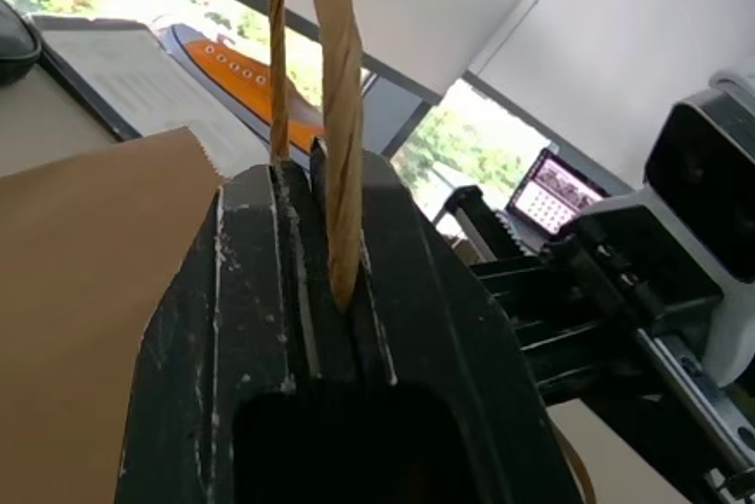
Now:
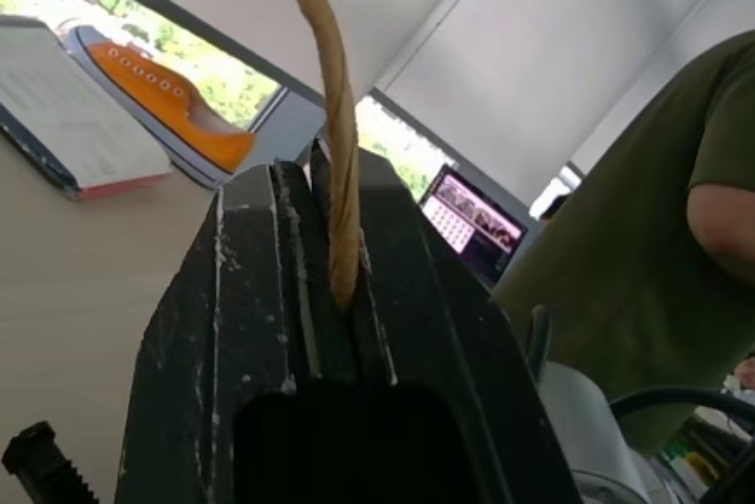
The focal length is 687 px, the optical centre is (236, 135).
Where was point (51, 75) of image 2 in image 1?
[153, 75]
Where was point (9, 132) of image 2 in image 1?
[119, 134]
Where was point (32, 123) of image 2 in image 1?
[140, 124]
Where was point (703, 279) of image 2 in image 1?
out of view
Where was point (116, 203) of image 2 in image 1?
hidden
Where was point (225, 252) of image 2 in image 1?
on the gripper
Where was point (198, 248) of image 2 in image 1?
on the gripper
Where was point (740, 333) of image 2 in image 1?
out of view
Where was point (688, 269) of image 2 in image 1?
out of view
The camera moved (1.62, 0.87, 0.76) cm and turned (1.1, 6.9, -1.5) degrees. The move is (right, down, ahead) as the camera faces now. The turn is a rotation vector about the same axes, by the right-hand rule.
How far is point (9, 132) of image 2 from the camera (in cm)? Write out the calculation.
Match in image 1: (119, 134)
Lens distortion: small
Corrected for the turn = (119, 134) rotated by (-1.1, -6.9, 1.5) degrees = (32, 143)
Parallax in x = 32 - 9 = 23 px
Pixels from centre = 32 - 236 = -204 px
Depth = (focal length · move right - pixels from centre · move ahead) / parallax = (687 · 1.62 - (-204) · 0.76) / 23 = (1112.94 - (-155.04)) / 23 = 1267.98 / 23 = 55.1 cm
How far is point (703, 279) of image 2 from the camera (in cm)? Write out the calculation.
Match in image 1: out of view, so can't triangulate
Depth ≈ 91.8 cm
